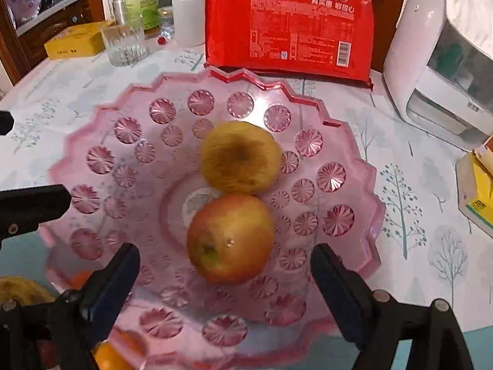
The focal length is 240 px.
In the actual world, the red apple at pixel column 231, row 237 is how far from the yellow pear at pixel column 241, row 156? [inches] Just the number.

3.0

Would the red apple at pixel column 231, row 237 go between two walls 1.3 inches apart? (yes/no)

no

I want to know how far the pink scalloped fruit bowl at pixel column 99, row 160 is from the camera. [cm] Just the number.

20.7

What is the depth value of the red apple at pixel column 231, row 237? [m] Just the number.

0.150

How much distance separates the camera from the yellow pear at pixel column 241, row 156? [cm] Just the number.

20.1

